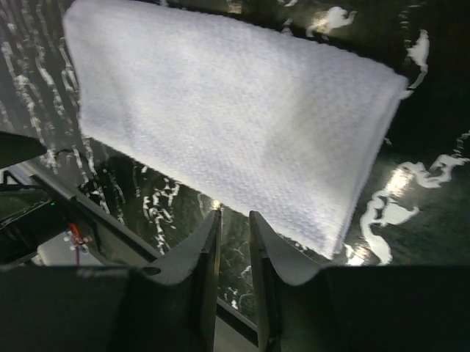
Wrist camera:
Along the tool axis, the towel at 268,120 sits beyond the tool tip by 2 inches.
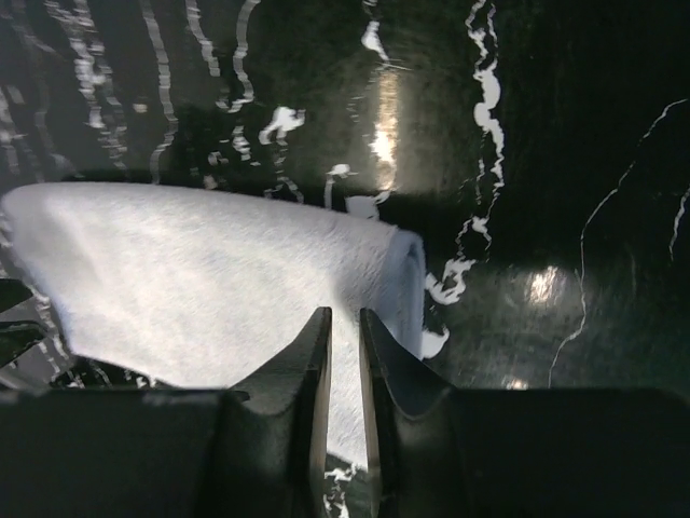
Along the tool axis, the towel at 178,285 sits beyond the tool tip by 2 inches.
